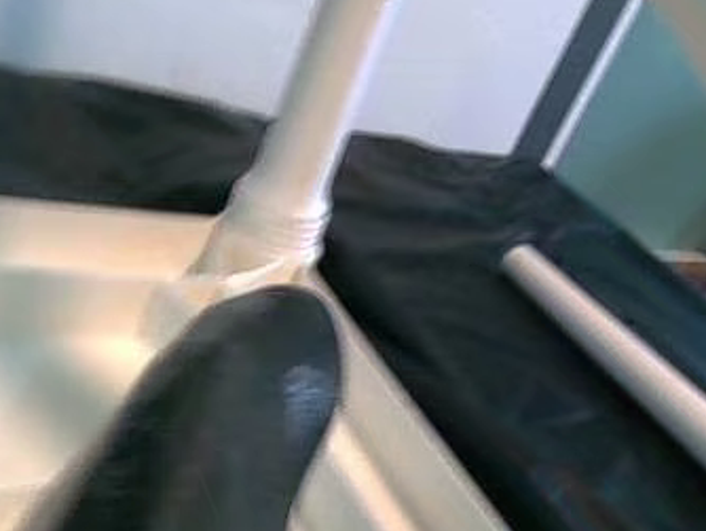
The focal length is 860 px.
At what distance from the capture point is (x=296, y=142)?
40.0 centimetres

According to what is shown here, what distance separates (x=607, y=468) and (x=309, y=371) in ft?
1.276

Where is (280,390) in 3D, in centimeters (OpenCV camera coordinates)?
(-0.7, 1.2, 8.2)

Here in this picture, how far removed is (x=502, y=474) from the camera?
379 millimetres

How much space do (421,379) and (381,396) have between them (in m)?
0.056

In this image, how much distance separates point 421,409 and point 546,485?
2.91 inches

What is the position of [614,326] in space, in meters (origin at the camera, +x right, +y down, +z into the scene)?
(0.168, 0.040, 0.538)

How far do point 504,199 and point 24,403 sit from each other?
1.777ft

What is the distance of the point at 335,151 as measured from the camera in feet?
1.320

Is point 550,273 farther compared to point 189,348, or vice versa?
point 550,273

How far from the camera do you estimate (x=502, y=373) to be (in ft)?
1.606

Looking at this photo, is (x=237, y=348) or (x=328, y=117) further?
(x=328, y=117)

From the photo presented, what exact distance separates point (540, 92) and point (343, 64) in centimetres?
53.6

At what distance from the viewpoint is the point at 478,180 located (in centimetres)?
78.5

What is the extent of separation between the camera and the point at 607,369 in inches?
20.89

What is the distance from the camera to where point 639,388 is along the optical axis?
50.8 centimetres

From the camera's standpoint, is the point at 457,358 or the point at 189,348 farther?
the point at 457,358

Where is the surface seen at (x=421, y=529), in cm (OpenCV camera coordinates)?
(2.7, 10.2, 33.0)

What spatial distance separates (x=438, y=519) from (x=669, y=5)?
20.9 centimetres

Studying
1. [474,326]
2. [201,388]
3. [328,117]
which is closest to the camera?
[201,388]

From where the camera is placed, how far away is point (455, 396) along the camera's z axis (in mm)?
419

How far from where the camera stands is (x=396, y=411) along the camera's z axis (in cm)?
36.2

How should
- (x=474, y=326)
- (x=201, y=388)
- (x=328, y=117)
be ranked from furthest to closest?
(x=474, y=326), (x=328, y=117), (x=201, y=388)
